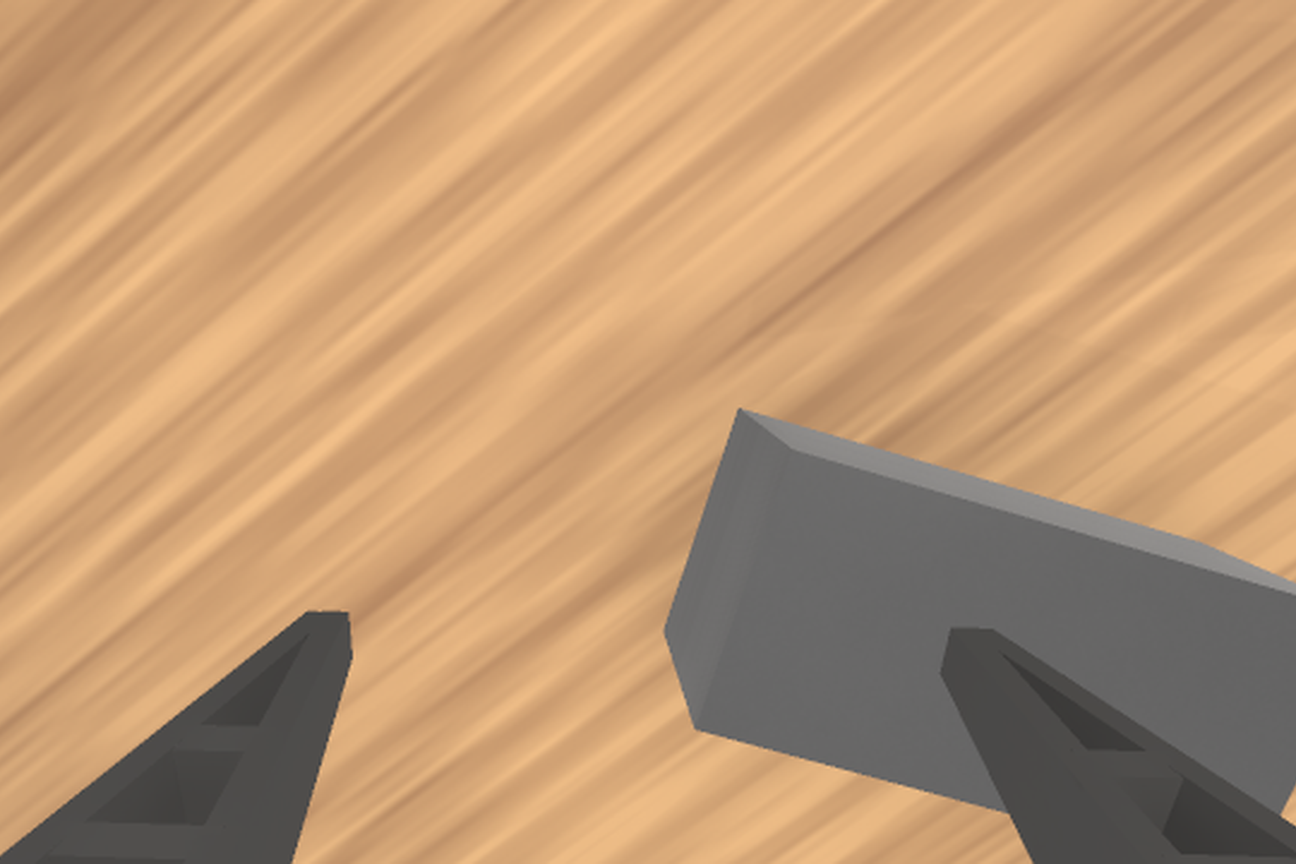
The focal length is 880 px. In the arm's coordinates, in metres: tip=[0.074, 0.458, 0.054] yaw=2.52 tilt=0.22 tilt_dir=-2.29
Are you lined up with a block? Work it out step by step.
Block: pixel (894, 562)
Where the gripper would land: (608, 497)
Gap right in the image ≈ 0.036 m
Gap up in the image ≈ 0.001 m
Image right, in the arm's axes = (cos(yaw), sin(yaw)) = (cos(2.52), sin(2.52)) = (-0.813, 0.582)
Image up, in the arm's axes = (-sin(yaw), cos(yaw)) = (-0.582, -0.813)
Move = gap right × image right + gap up × image up = 0.036 × (-0.813, 0.582) + 0.001 × (-0.582, -0.813) = (-0.030, 0.020) m
New position = tip + move = (0.074, 0.458) + (-0.030, 0.020) = (0.044, 0.478) m
Length of the move = √((-0.030)² + 0.020²) = 0.036 m
Lined up (within 0.02 m)? 0.036 ≥ 0.02, so no
